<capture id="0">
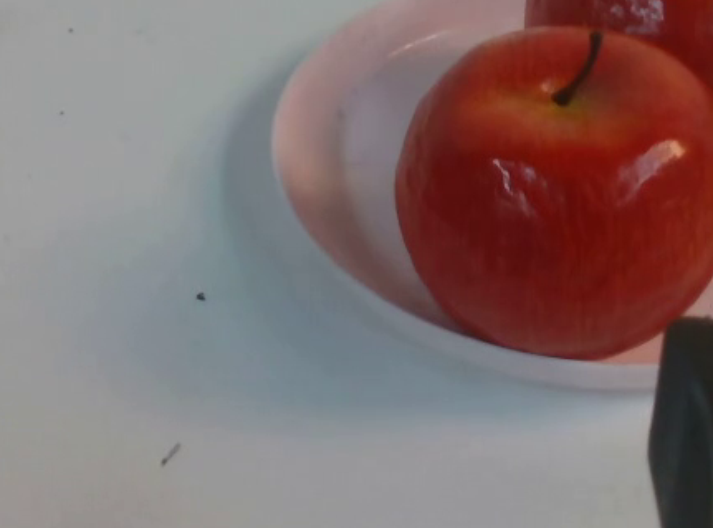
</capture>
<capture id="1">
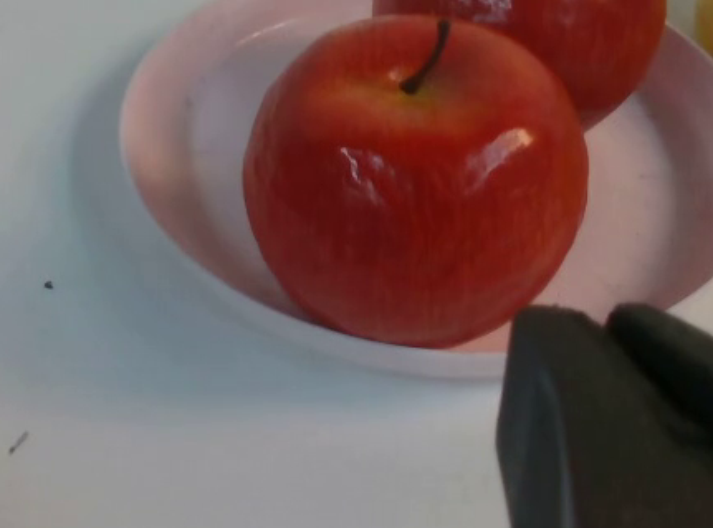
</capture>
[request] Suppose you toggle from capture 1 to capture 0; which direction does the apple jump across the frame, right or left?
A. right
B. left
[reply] A
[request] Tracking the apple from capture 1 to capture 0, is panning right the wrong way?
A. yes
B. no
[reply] B
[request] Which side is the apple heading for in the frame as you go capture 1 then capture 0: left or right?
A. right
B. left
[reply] A
